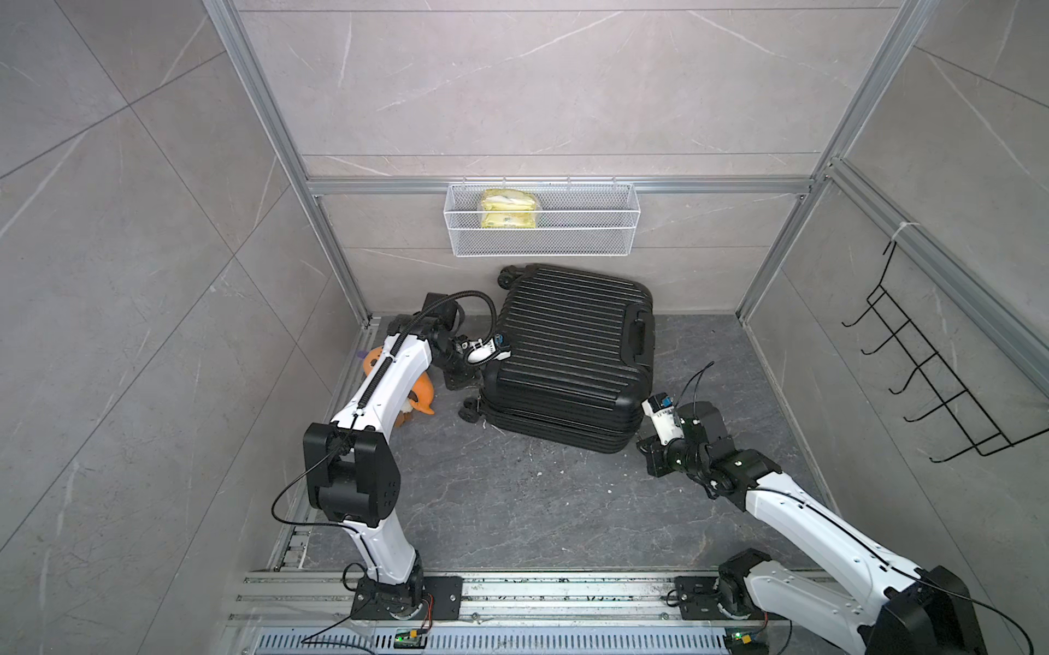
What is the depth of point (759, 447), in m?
0.96
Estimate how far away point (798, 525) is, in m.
0.50
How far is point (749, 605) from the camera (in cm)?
63.8
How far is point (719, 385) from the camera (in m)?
1.07
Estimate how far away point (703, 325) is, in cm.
120.9
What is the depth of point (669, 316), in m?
1.24
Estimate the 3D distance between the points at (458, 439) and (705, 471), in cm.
57.1
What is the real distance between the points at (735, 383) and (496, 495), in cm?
69.4
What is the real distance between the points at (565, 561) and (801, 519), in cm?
45.6
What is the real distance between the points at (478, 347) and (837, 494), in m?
0.89
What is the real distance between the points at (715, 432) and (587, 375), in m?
0.27
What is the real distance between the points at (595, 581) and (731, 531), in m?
0.31
